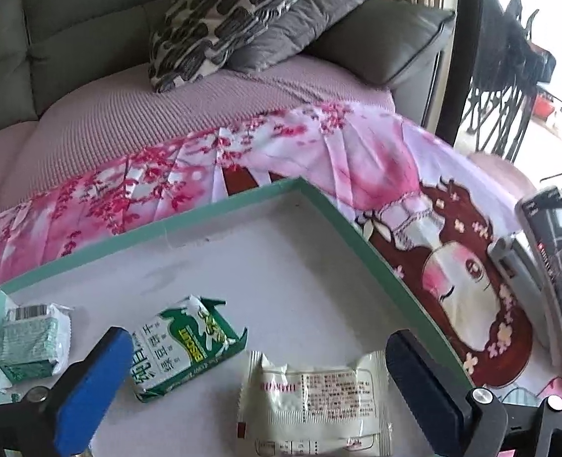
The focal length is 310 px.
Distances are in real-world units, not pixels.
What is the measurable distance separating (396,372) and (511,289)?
0.197 meters

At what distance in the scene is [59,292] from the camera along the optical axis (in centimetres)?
20.4

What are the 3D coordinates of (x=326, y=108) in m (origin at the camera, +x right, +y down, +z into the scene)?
(0.070, -0.178, 0.428)

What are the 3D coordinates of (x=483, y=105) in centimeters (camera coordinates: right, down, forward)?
(95.4, -57.6, 111.1)

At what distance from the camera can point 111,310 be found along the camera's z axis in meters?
0.199

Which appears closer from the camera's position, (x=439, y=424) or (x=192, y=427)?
(x=439, y=424)

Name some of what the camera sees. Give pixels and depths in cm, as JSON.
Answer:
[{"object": "small green packet", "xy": [31, 337], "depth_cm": 15.0}, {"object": "shallow tray", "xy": [322, 287], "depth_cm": 21.6}, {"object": "patterned pillow", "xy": [231, 10], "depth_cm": 42.8}, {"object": "pale wrapped snack", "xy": [313, 407], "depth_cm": 14.0}, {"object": "pink printed cloth", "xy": [177, 188], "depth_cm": 30.2}]

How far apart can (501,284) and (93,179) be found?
0.451m

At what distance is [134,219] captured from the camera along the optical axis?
27.1cm

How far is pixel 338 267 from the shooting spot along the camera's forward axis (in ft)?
0.738

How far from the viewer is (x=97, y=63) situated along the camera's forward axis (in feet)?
2.225

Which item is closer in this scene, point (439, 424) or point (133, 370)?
point (439, 424)

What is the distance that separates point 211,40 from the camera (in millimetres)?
461

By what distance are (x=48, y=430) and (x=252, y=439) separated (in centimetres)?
11.5

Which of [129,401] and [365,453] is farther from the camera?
[129,401]

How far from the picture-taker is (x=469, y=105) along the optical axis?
1.134m

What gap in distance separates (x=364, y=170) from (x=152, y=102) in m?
0.368

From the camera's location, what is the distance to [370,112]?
0.427 m
